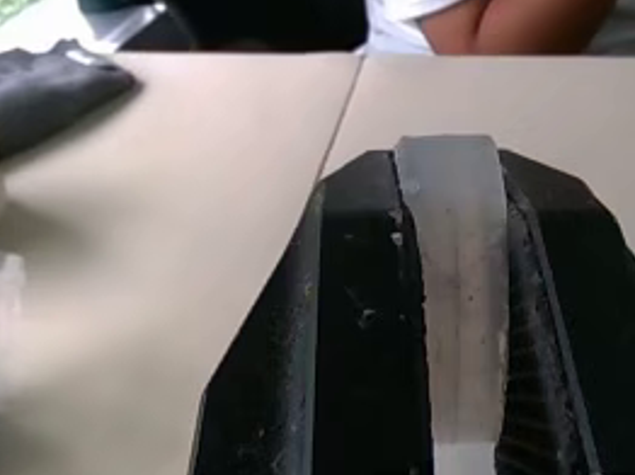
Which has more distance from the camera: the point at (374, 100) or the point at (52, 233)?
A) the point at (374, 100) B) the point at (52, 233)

A) the point at (374, 100)

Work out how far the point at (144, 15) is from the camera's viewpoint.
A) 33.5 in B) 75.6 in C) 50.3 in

C) 50.3 in

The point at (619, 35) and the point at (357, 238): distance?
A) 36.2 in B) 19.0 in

A) 36.2 in

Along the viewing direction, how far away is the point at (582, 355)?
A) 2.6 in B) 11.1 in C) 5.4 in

A) 2.6 in

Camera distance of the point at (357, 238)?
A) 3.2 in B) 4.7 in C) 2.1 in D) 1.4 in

A) 3.2 in

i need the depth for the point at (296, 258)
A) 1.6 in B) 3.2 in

B) 3.2 in

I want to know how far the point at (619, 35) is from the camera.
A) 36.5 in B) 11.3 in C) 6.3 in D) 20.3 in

A) 36.5 in

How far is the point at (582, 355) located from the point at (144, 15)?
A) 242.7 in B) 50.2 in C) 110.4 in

B) 50.2 in

